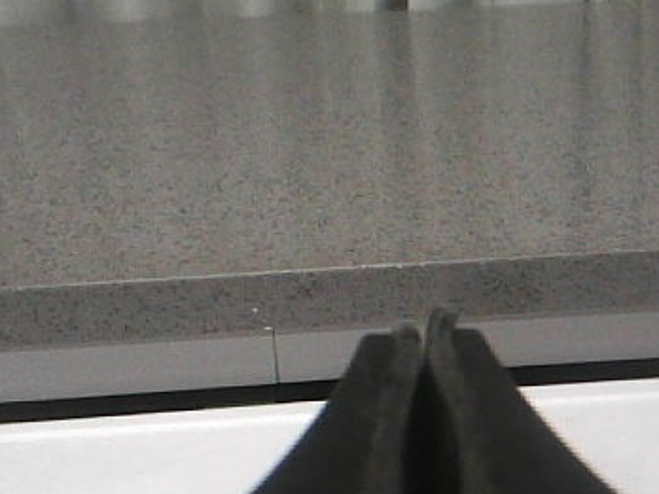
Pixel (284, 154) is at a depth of 70.9 centimetres.
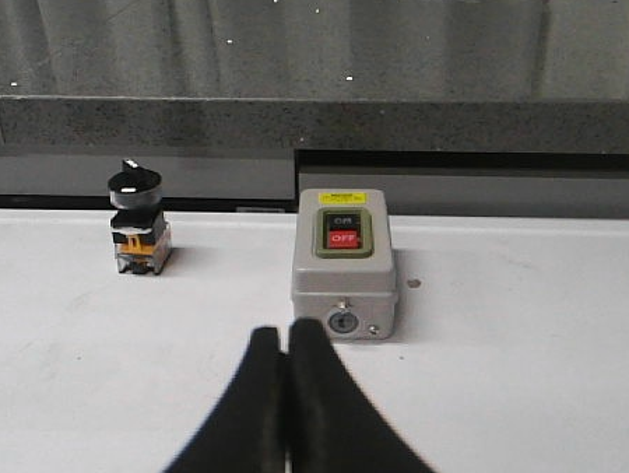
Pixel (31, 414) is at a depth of 35.6 centimetres.
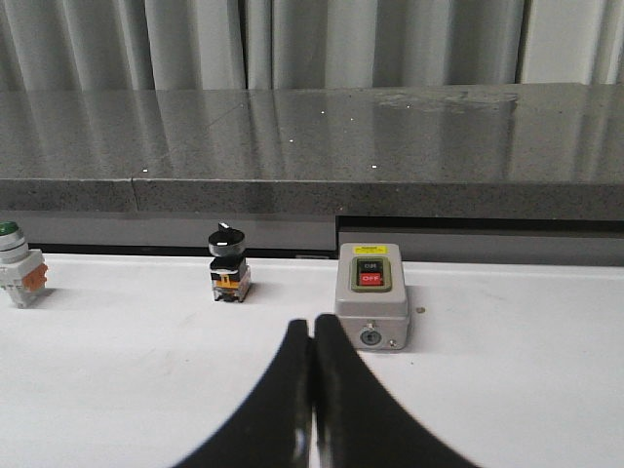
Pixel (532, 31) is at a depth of 97.4 centimetres.
